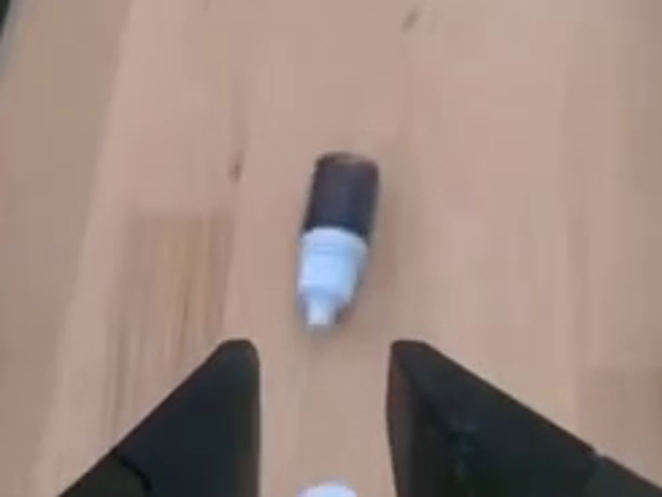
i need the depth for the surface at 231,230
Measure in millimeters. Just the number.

260

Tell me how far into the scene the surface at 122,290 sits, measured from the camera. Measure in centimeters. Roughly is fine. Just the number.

25

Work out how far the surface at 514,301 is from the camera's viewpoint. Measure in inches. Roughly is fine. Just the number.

10

